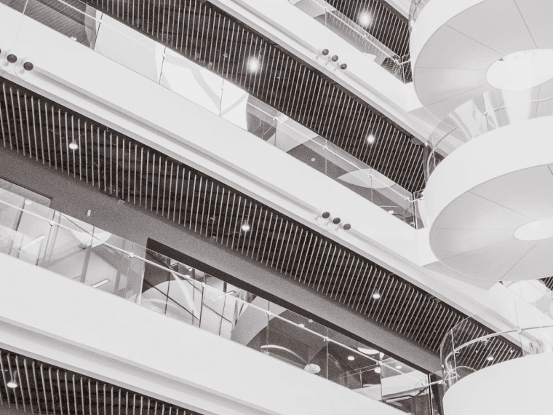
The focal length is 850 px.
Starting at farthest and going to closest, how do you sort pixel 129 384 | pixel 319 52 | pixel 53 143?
1. pixel 319 52
2. pixel 53 143
3. pixel 129 384

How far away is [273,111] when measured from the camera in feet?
41.5

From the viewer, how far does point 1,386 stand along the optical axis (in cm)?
903

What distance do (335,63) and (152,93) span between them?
3561 millimetres

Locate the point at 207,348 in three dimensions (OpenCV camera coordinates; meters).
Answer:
(-0.75, 1.56, 9.64)

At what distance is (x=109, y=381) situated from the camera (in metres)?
8.90

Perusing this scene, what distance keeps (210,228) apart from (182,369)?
2.96 meters

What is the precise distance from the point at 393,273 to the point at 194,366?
3.95 metres

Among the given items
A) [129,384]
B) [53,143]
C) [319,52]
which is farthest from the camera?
[319,52]

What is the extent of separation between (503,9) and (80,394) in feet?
21.3

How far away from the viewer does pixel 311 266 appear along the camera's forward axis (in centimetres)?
1248

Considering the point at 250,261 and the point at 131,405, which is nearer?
the point at 131,405

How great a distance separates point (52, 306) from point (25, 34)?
10.6 ft

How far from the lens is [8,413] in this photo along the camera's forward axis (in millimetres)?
9141

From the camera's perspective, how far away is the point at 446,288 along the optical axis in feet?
41.1

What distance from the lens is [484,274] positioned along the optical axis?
1013 centimetres

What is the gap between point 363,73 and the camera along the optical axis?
44.9 ft

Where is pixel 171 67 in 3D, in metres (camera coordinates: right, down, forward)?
(-1.35, -1.84, 11.46)

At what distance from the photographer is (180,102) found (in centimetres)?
1109

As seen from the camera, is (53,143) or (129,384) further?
(53,143)

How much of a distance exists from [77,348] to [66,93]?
3065 mm

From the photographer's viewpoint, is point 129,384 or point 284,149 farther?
point 284,149

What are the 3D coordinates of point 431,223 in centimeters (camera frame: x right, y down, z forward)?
(166, 17, 900)
